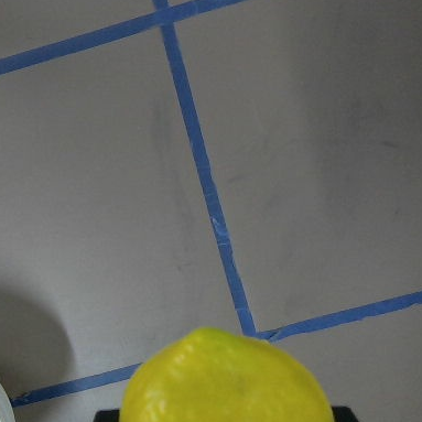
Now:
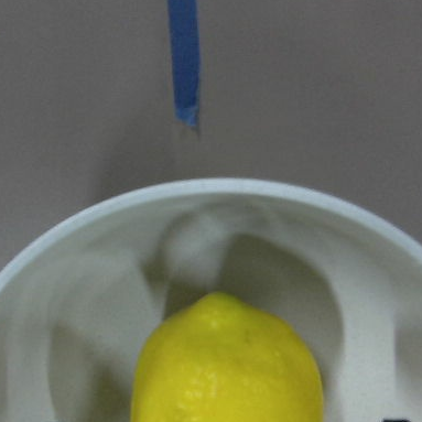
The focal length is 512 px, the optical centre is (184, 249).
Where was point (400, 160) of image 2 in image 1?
[3, 299]
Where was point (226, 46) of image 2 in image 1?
out of view
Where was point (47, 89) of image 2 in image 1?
out of view
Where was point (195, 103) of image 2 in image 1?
out of view
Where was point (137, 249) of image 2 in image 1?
out of view
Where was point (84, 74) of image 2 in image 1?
out of view
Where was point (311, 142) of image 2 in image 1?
out of view
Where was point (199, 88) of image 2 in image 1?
out of view
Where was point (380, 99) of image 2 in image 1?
out of view
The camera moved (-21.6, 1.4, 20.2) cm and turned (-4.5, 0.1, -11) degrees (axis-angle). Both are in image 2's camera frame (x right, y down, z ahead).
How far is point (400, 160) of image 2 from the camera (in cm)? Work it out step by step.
Same point in image 1: (3, 299)
Lens distortion: small
With the camera's turn undone = (3, 299) rotated by (4.5, -0.1, 11) degrees = (0, 223)
Disparity in x = 0 - 400 = -400 px
Pixels from centre = 0 - 184 = -184 px
Depth = (focal length * move right - pixels from centre * move ahead) / disparity = (512 * (-21.6) - (-184) * 20.2) / (-400) = (-11059.2 - (-3716.8)) / (-400) = -7342.4 / (-400) = 18.4 cm
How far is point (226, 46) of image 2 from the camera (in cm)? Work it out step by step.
Same point in image 1: out of view, so can't triangulate
Depth by eye ~ 17.8 cm
